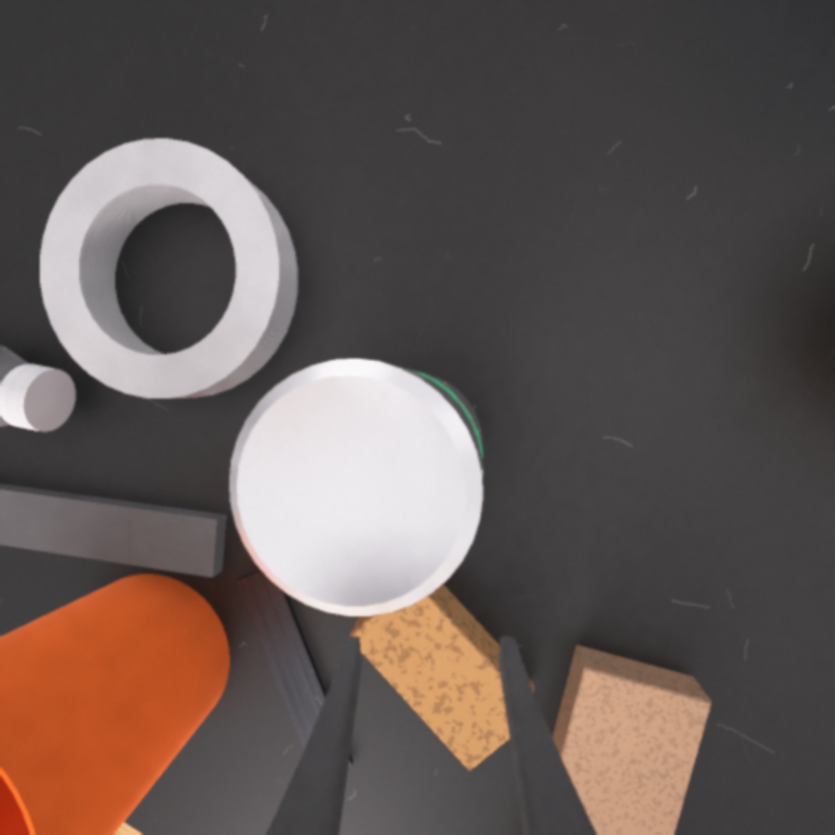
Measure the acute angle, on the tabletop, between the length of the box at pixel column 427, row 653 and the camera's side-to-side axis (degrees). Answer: 47 degrees
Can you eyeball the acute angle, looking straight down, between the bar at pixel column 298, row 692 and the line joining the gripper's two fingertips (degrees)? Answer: 69 degrees
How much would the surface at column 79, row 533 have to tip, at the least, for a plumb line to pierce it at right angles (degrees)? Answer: 0 degrees
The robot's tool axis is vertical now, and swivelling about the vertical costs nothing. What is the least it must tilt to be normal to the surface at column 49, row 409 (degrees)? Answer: 90 degrees
